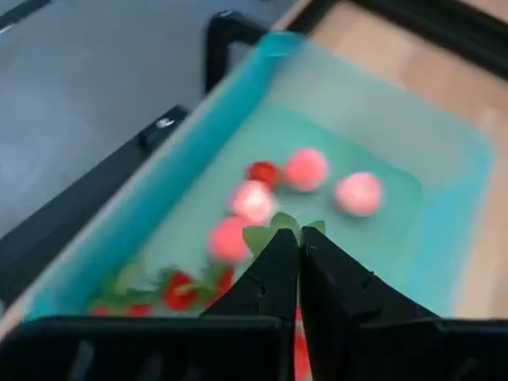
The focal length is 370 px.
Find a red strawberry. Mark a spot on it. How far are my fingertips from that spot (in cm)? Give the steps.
Where the fingertips would meet: pixel (297, 248), depth ≈ 11.0 cm
Red strawberry: pixel (181, 289), depth ≈ 22.5 cm
Forward = object depth - fingertip depth = 22.5 - 11.0 = 11.5 cm
Right of the fingertips ≈ -6.0 cm
Down from the fingertips ≈ 4.5 cm
Total distance = √(forward² + right² + down²) = √(11.5² + (-6.0)² + 4.5²) = 13.7 cm
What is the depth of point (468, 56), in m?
0.40
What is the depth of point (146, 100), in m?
1.34
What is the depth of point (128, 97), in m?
1.34
